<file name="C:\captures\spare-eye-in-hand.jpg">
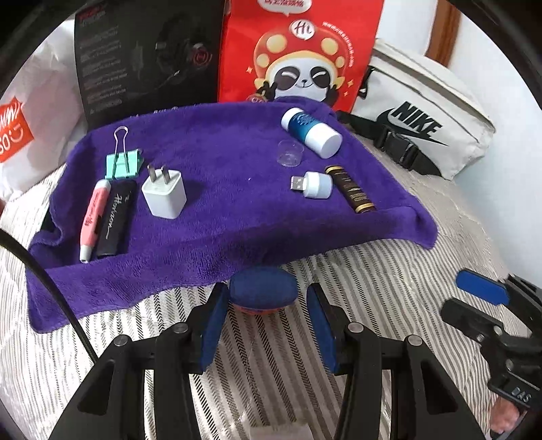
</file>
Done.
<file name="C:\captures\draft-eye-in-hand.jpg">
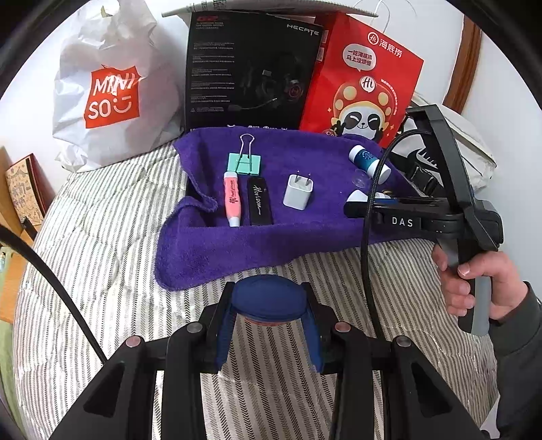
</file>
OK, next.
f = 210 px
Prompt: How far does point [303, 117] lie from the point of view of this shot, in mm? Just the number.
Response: 335

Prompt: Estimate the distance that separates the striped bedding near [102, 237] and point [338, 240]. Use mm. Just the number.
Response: 250

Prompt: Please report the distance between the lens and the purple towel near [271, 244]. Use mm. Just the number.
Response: 174

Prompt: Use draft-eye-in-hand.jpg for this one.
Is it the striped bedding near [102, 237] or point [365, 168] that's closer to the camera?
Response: striped bedding near [102, 237]

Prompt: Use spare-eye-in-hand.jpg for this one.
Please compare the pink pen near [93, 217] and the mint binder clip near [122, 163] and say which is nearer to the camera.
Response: pink pen

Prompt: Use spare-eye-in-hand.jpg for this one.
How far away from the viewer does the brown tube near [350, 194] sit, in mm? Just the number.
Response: 184

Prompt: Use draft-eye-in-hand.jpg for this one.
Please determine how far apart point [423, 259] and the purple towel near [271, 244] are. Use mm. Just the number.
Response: 216

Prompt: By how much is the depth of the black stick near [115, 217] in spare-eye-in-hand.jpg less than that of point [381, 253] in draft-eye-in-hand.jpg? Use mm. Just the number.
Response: 87

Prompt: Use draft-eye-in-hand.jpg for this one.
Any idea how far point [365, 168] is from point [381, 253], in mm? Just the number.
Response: 167

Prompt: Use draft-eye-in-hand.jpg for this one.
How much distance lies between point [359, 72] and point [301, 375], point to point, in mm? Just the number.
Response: 436

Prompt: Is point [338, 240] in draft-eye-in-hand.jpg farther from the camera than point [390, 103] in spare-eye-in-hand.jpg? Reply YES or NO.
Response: NO.

